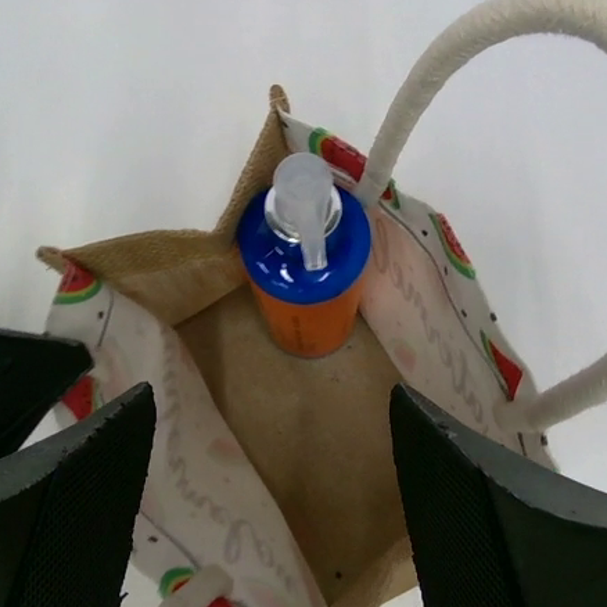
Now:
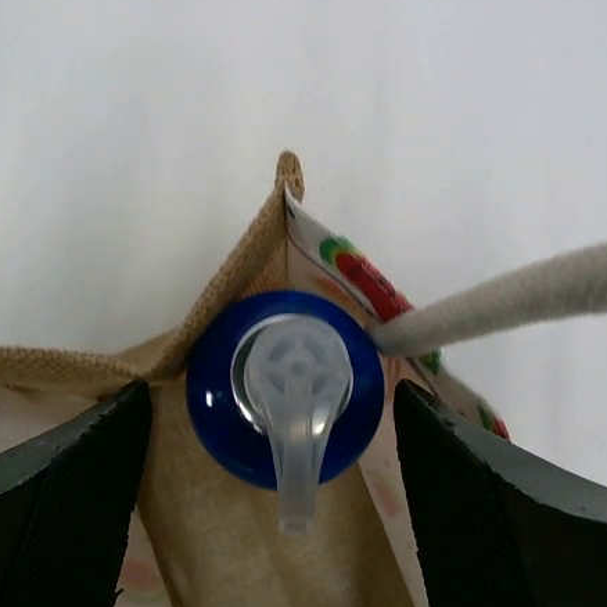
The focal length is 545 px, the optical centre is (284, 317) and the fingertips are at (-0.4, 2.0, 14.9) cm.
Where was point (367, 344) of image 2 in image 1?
[353, 200]
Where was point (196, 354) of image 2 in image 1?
[241, 230]
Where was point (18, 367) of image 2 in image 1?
[130, 255]
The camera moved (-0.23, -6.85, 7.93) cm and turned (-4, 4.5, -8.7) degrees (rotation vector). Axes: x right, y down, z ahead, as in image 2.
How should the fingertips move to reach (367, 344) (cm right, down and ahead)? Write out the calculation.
Same point in image 1: (353, 200)
Lens distortion: small
With the camera's turn undone = (353, 200) rotated by (4, -4.5, 8.7) degrees = (331, 170)
Shift in y = 170 − 344 = -174 px
Pixels from centre = 170 − 317 = -147 px
Depth = (focal length × move down − pixels from centre × move ahead) ÷ shift = (545 × (-6.85) − (-147) × 7.93) ÷ (-174) = (-3733.25 − (-1165.71)) ÷ (-174) = -2567.54 ÷ (-174) = 14.8 cm
Right of the camera = (x − centre x) × depth ÷ focal length = (367 − 284) × 14.8 ÷ 545 = 2.3 cm
Down from the camera = (y − centre y) × depth ÷ focal length = (344 − 317) × 14.8 ÷ 545 = 0.7 cm
From the fingertips = (right, down, depth) − fingertips = (2.3, 0.7, 14.8) − (-0.4, 2.0, 14.9) = (2.7, -1.3, -0.1) cm
Between the fingers? maybe
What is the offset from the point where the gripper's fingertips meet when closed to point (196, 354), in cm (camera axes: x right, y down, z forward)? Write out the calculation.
Same point in image 1: (241, 230)
Lens distortion: small
With the camera's turn undone = (241, 230) rotated by (4, -4.5, 8.7) degrees = (214, 181)
Shift in y = 181 − 354 = -173 px
Pixels from centre = 181 − 317 = -136 px
Depth = (focal length × move down − pixels from centre × move ahead) ÷ shift = (545 × (-6.85) − (-136) × 7.93) ÷ (-173) = (-3733.25 − (-1078.48)) ÷ (-173) = -2654.77 ÷ (-173) = 15.3 cm
Right of the camera = (x − centre x) × depth ÷ focal length = (196 − 284) × 15.3 ÷ 545 = -2.5 cm
Down from the camera = (y − centre y) × depth ÷ focal length = (354 − 317) × 15.3 ÷ 545 = 1.0 cm
From the fingertips = (right, down, depth) − fingertips = (-2.5, 1.0, 15.3) − (-0.4, 2.0, 14.9) = (-2.1, -1.0, 0.4) cm
Between the fingers? maybe
